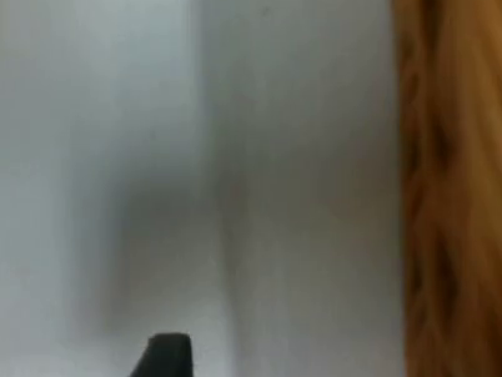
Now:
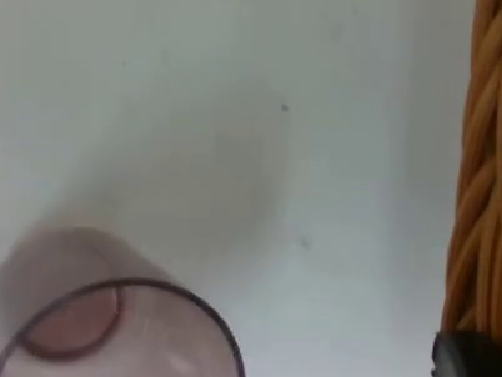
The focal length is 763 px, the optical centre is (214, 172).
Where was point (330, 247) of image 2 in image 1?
out of view
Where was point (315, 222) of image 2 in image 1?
out of view
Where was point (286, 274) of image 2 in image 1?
[167, 37]
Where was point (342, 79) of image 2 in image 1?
out of view
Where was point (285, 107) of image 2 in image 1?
out of view
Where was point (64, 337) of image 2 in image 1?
out of view
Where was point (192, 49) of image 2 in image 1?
out of view
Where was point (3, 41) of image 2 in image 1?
out of view
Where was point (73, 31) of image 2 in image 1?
out of view
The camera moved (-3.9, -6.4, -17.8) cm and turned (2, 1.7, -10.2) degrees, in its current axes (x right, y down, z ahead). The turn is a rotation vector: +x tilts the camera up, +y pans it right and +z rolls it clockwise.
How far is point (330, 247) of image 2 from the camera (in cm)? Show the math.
In image 1: out of view, so can't triangulate
Estimated depth ≈ 32.4 cm
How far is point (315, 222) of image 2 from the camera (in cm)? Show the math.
In image 1: out of view, so can't triangulate
Estimated depth ≈ 32.1 cm
